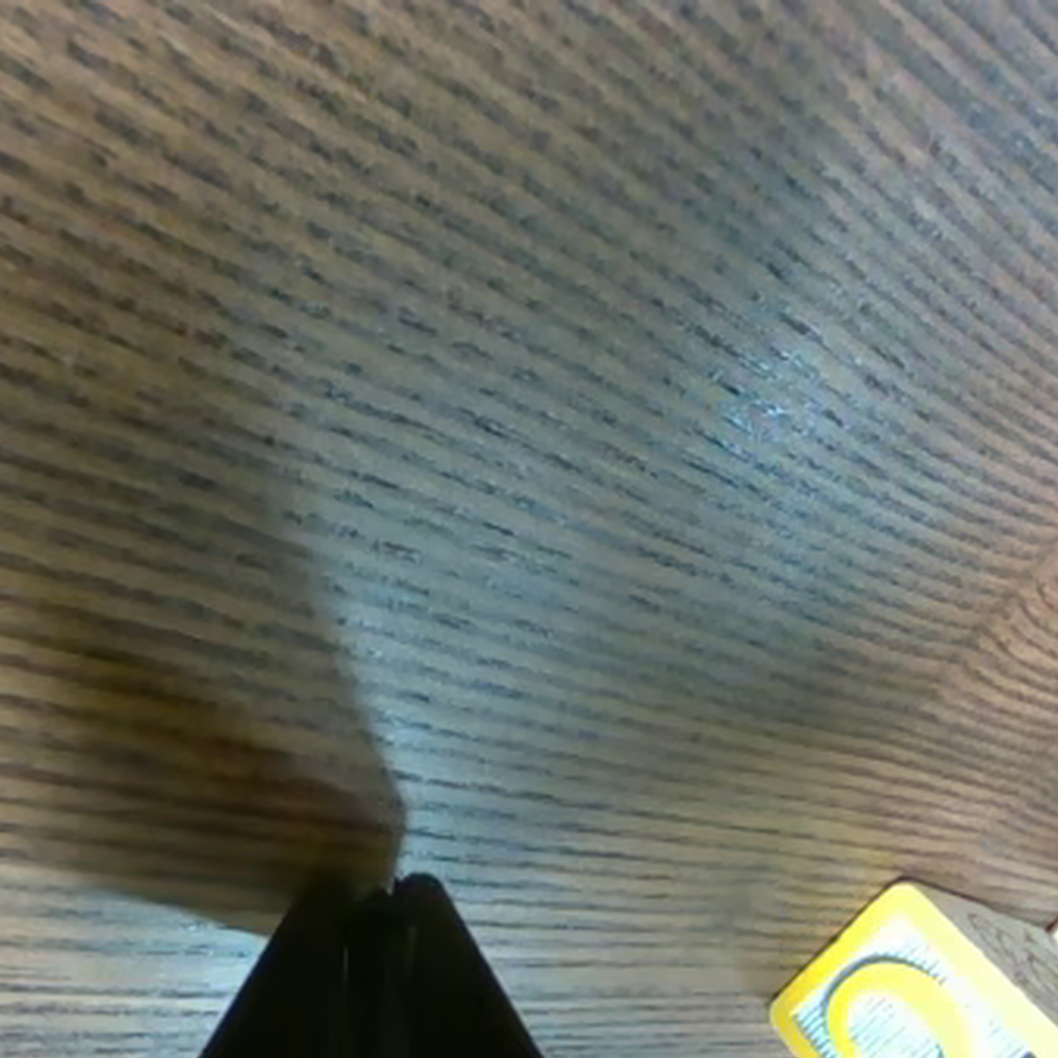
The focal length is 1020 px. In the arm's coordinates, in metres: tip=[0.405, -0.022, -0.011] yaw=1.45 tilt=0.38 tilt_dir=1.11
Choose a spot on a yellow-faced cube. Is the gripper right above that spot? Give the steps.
Yellow-faced cube: at (946, 1022)
Spot straight below the gripper: (359, 889)
Error right in the picture ≈ 0.073 m
Error up in the picture ≈ -0.038 m
Picture right, in the arm's axes = (cos(yaw), sin(yaw)) = (cos(1.45), sin(1.45)) = (0.121, 0.993)
Picture up, in the arm's axes = (-sin(yaw), cos(yaw)) = (-0.993, 0.121)
Move = error right * picture right + error up * picture up = 0.073 * (0.121, 0.993) + (-0.038) * (-0.993, 0.121) = (0.047, 0.068) m
Goal = tip + move = (0.405, -0.022) + (0.047, 0.068) = (0.452, 0.046) m
Distance to move = sqrt(0.047^2 + 0.068^2) = 0.083 m
Lined up (within 0.02 m)? 0.083 >= 0.02, so no
